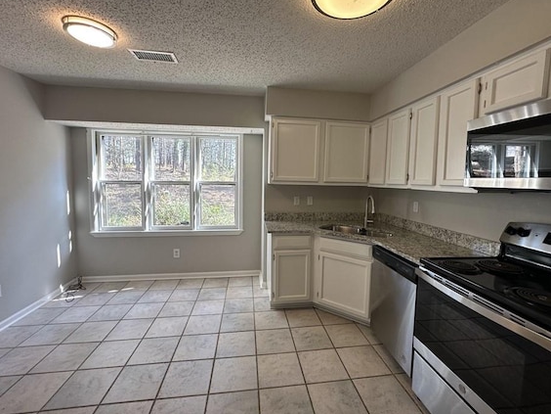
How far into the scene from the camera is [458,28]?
5.40ft

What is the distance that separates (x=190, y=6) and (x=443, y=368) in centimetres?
260

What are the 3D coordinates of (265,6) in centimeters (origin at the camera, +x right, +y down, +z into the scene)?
(-6, -120, 148)

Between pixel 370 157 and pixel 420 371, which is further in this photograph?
pixel 370 157

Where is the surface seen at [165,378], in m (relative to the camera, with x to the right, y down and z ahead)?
(-0.80, 1.24, 1.90)

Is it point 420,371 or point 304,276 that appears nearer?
point 420,371

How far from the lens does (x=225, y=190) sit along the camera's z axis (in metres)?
3.85

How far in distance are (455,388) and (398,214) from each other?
6.16 feet

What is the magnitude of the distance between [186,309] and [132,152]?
2327 millimetres

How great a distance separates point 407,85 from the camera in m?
2.28

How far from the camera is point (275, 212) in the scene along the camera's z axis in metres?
3.32

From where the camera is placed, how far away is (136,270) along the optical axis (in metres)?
3.72

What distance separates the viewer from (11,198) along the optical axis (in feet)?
8.42

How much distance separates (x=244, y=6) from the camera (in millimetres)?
1483

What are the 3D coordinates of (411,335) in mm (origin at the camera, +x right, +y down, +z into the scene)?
(953, 890, 1774)

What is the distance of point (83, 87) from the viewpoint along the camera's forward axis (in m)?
2.98

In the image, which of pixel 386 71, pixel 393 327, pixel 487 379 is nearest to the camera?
pixel 487 379

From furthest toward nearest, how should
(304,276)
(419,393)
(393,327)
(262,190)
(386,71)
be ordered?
(262,190)
(304,276)
(386,71)
(393,327)
(419,393)

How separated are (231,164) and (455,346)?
3255 millimetres

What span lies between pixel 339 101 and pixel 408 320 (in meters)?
2.36

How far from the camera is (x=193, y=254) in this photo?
3.81 metres

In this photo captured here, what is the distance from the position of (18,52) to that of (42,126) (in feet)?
3.28

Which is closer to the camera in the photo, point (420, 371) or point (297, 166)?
point (420, 371)
